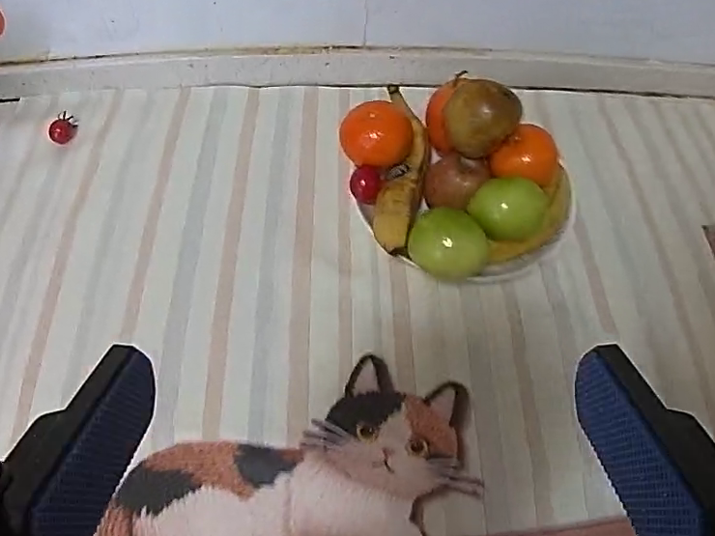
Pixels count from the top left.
Operator: One person says the small round red fruit at (365, 181) is left of the brownish pear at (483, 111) in the camera view; another says right. Which word did the correct person use: left or right?
Robot: left
Operator: If the small round red fruit at (365, 181) had been mistakenly moved to exactly where the brownish pear is, which way would it need to go back in the image, right or left?
Robot: left
